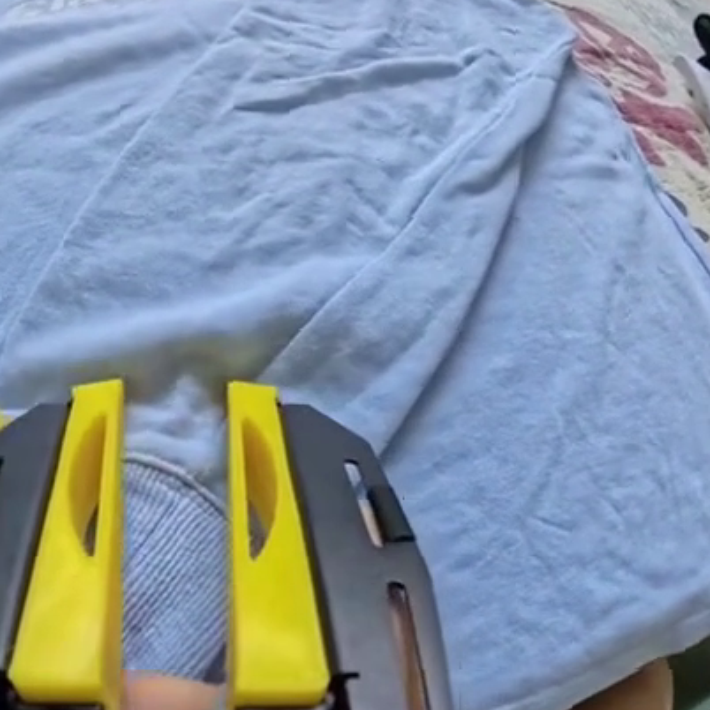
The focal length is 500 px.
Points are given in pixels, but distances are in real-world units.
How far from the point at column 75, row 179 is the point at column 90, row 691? I'd say 0.254 m.
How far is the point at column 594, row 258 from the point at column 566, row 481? Somewhere around 0.134 m.
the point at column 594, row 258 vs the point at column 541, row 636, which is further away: The point at column 594, row 258 is the more distant one.
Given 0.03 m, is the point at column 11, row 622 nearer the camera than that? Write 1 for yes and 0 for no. 0
